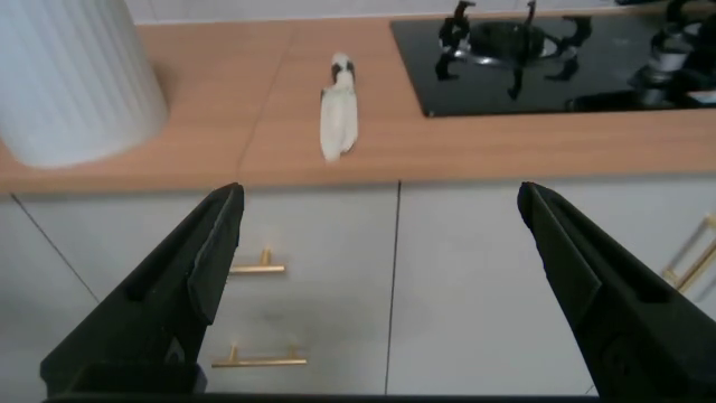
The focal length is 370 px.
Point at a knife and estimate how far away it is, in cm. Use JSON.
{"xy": [338, 110], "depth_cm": 40.4}
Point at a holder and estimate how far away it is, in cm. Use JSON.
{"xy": [73, 78], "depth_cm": 31.1}
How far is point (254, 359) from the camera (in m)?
0.600
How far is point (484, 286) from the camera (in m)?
0.515
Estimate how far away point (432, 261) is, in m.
0.468
